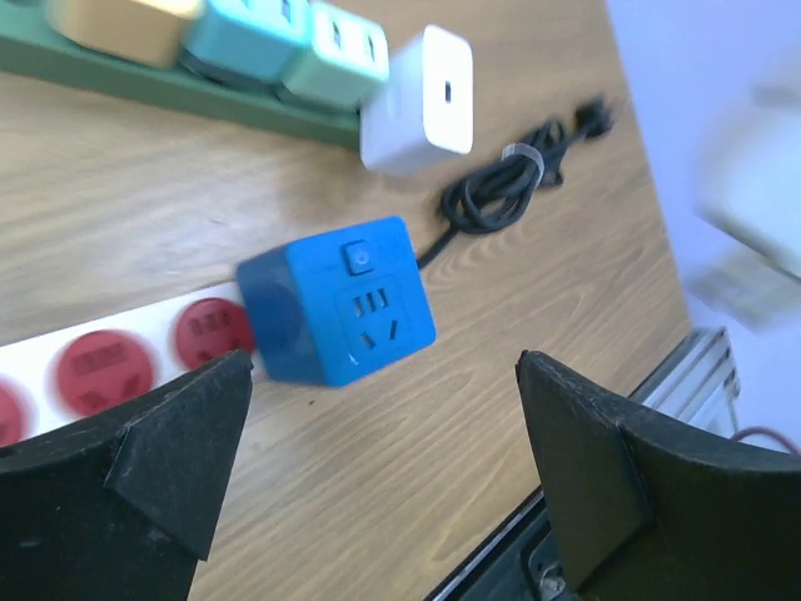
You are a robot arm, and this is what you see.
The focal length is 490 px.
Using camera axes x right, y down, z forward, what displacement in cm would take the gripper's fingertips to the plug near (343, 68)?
(-2.1, -12.3, 6.9)
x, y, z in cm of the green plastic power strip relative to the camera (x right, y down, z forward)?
(-14.7, -10.2, 19.2)
